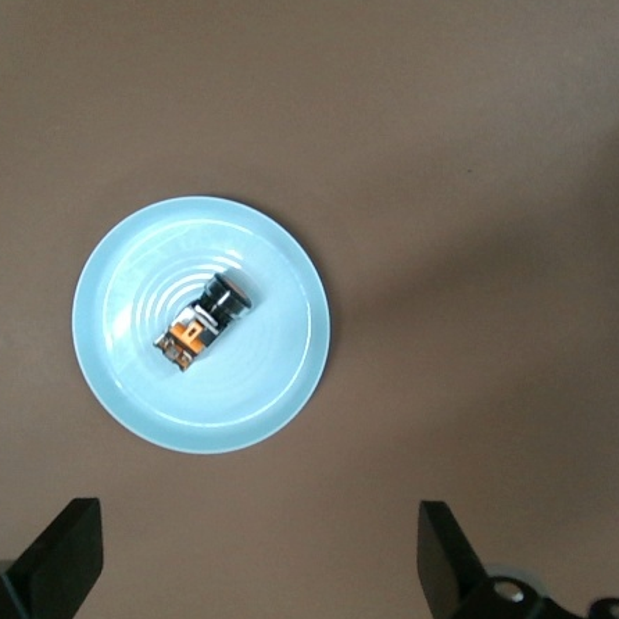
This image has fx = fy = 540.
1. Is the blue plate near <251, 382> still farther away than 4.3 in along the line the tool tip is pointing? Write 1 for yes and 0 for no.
1
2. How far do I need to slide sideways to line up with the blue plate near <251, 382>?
Maybe 2.2 cm left.
